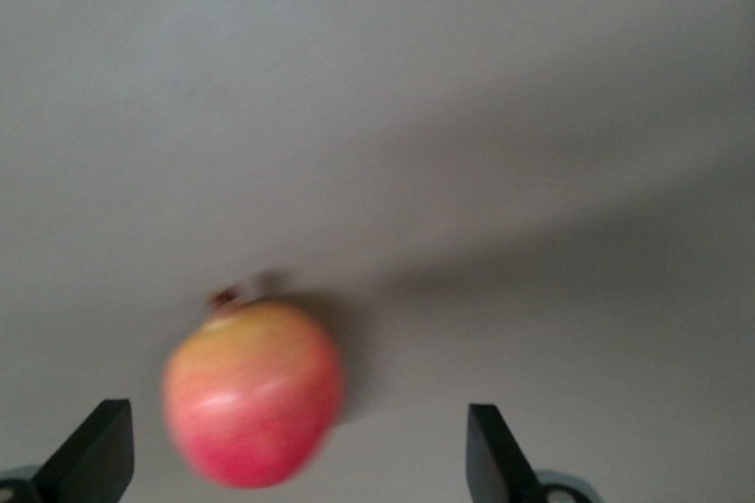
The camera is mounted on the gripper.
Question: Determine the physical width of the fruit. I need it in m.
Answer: About 0.071 m

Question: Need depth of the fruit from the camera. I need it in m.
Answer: About 0.220 m

